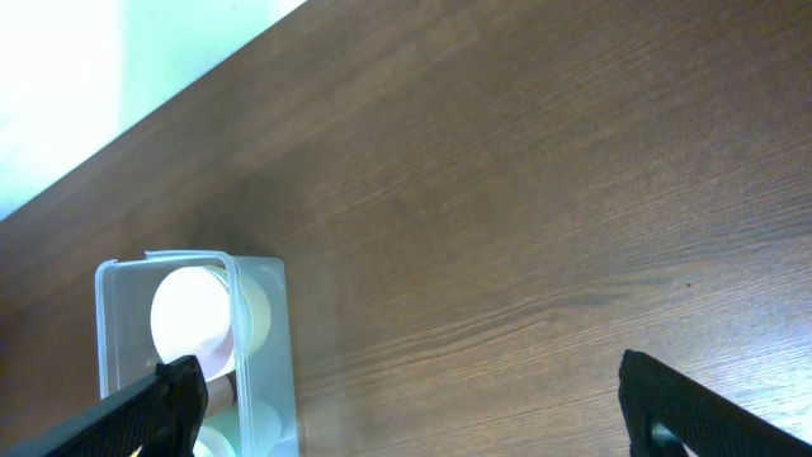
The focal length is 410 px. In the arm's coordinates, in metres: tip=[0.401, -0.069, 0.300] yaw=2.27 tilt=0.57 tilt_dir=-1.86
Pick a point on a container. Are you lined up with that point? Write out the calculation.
Container: pixel (258, 425)
Spot straight below the gripper: (512, 277)
Offset right in the picture ≈ -0.237 m
Offset up in the picture ≈ -0.148 m
Picture right, in the arm's axes = (cos(yaw), sin(yaw)) = (cos(2.27), sin(2.27)) = (-0.644, 0.765)
Picture up, in the arm's axes = (-sin(yaw), cos(yaw)) = (-0.765, -0.644)
Move = offset right × picture right + offset up × picture up = -0.237 × (-0.644, 0.765) + (-0.148) × (-0.765, -0.644) = (0.266, -0.086) m
New position = tip + move = (0.401, -0.069) + (0.266, -0.086) = (0.667, -0.155) m
Length of the move = √(0.266² + (-0.086)²) = 0.280 m
Lined up (within 0.02 m)? 0.280 ≥ 0.02, so no
